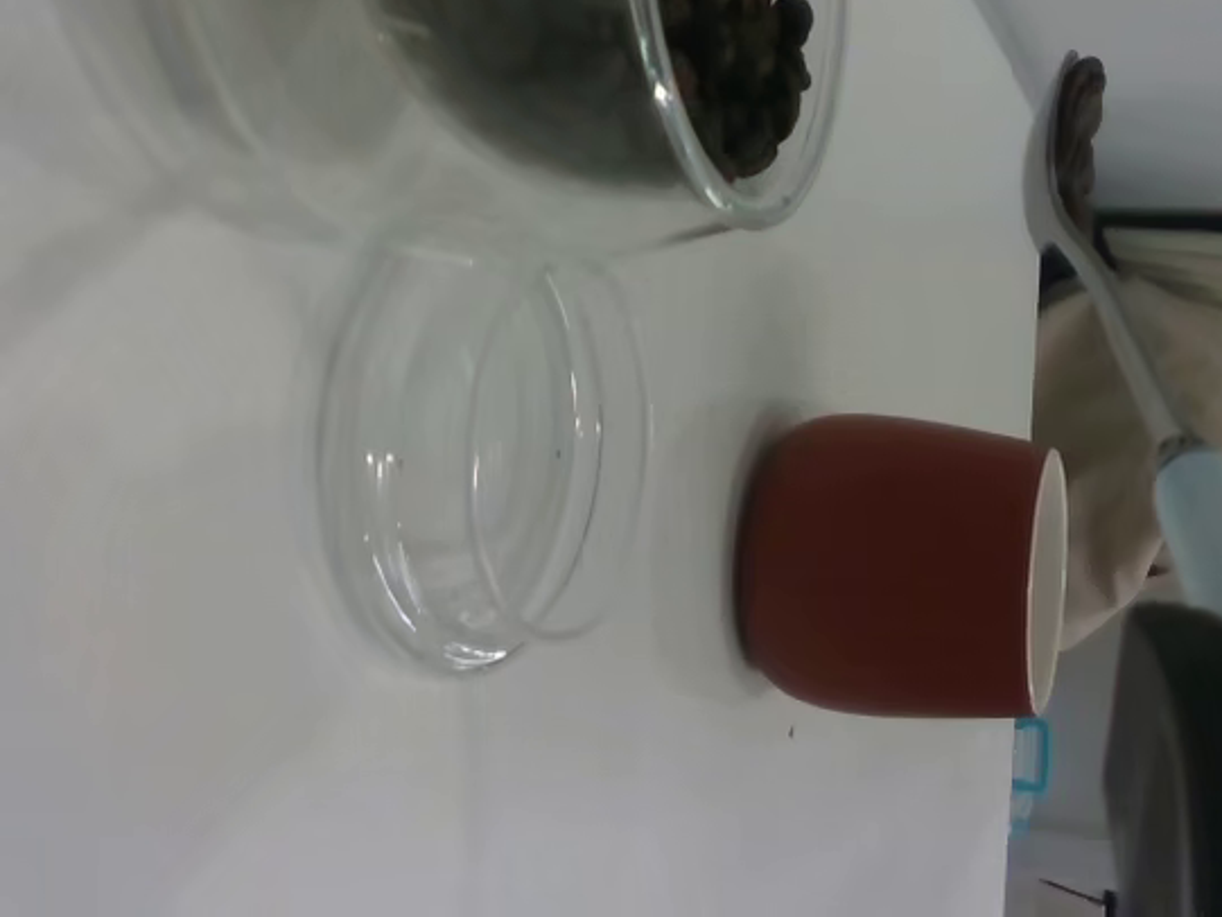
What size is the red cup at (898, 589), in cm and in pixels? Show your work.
Actual span ≈ 8.9 cm
Edges: (890, 715), (911, 420)
Span in pixels = sqrt((911 - 890)^2 + (715 - 420)^2) = 296 px
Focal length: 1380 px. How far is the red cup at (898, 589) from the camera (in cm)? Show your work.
Distance from the camera = focal length * actual span / span in pixels = 1380 * 8.9 / 296 = 41.5 cm
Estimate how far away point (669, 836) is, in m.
0.379
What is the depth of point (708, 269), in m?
0.388
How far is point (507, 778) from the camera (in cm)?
29.6
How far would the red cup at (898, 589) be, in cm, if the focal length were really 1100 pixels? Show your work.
Distance from the camera = focal length * actual span / span in pixels = 1100 * 8.9 / 296 = 33.1 cm
